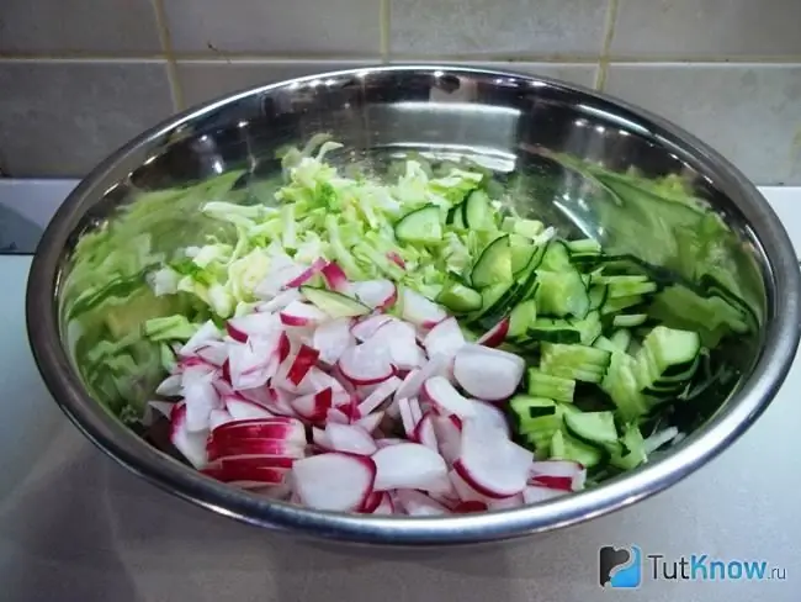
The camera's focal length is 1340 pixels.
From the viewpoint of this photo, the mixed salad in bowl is forty-five centimetres away.
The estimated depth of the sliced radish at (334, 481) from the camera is forty centimetres.
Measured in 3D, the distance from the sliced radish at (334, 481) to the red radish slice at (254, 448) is three centimetres.
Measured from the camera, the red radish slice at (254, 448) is forty-two centimetres away.
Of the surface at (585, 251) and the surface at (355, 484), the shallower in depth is the surface at (355, 484).
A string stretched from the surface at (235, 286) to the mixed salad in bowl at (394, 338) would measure seven centimetres.
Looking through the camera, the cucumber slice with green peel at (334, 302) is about forty-six centimetres away.
